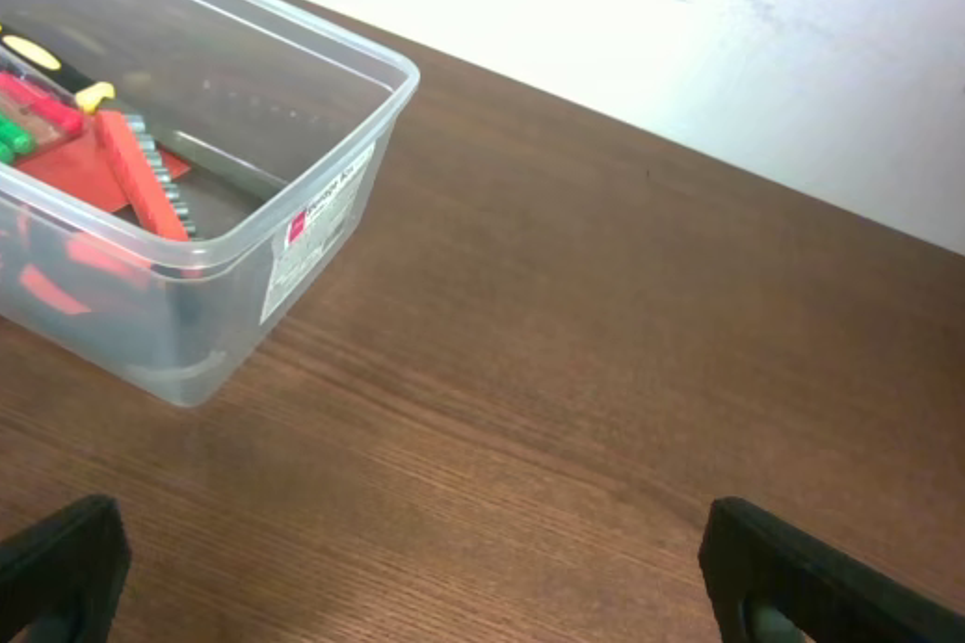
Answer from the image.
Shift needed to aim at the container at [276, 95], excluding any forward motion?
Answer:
78 mm to the left / 39 mm up
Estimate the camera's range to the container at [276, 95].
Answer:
roughly 335 mm
